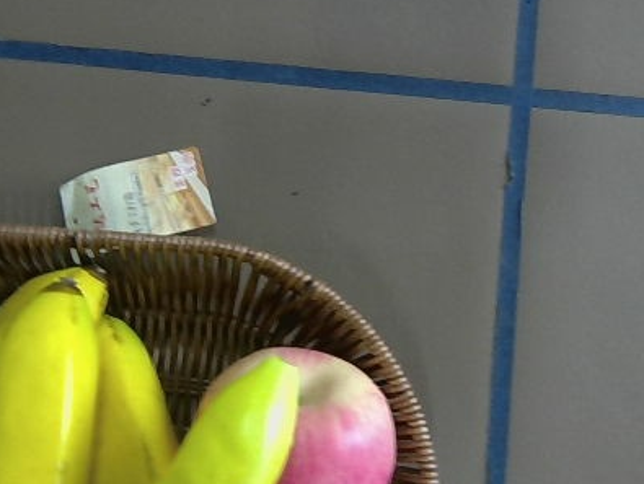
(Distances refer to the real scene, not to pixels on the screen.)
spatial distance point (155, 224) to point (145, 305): 0.040 metres.
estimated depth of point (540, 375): 0.367 metres.
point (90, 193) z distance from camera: 0.378 metres.
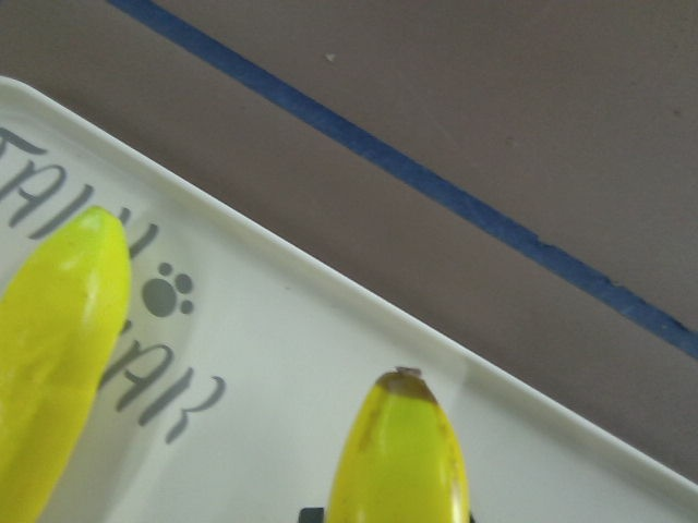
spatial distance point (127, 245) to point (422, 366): 0.119 metres.
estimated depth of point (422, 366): 0.188 metres.
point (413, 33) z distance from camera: 0.206 metres.
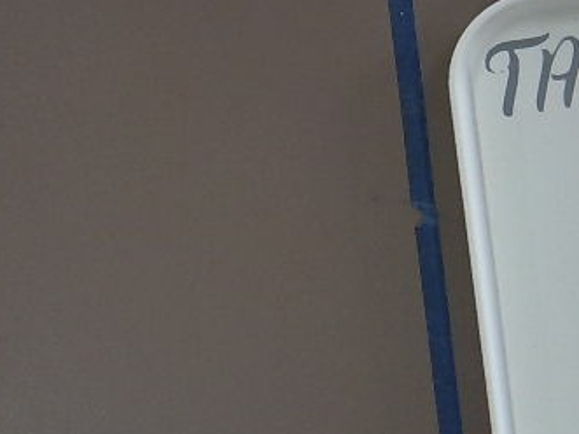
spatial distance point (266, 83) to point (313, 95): 0.020 metres.
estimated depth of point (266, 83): 0.338 metres.
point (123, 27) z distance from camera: 0.337 metres.
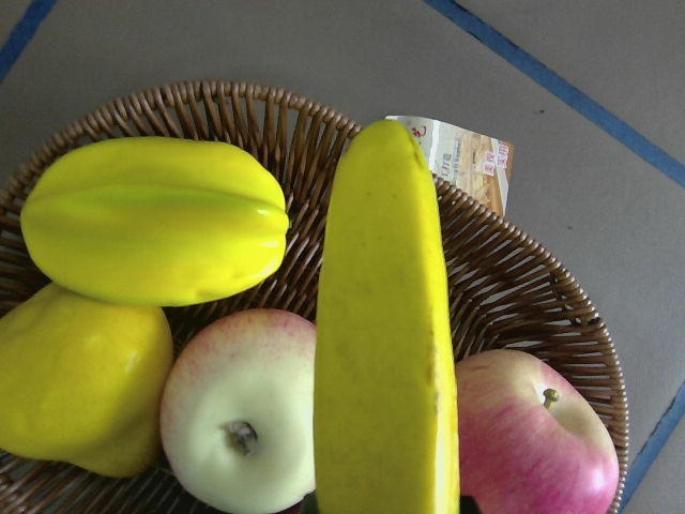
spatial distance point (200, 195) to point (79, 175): 0.048 metres.
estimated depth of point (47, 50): 0.249 metres.
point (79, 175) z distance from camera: 0.190 metres.
